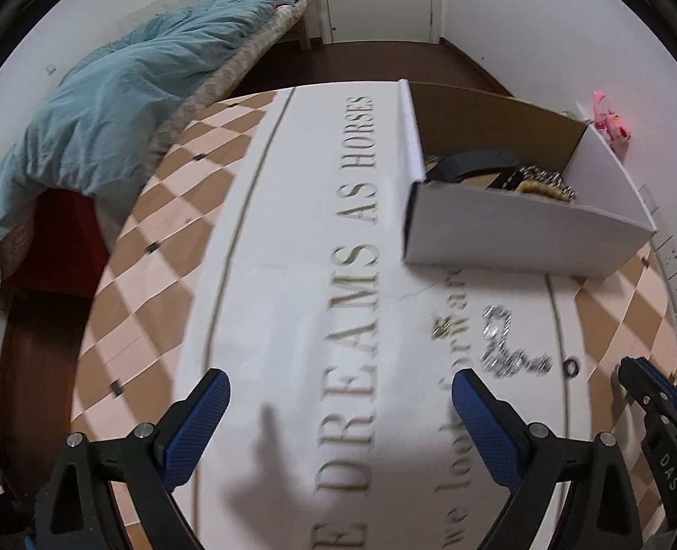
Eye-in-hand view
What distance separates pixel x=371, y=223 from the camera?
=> 19.2 cm
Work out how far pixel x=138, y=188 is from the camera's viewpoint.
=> 28.1 cm
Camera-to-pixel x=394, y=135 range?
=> 24.3 cm
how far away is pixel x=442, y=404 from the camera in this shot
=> 13.2 cm
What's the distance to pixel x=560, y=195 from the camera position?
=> 18.7 cm
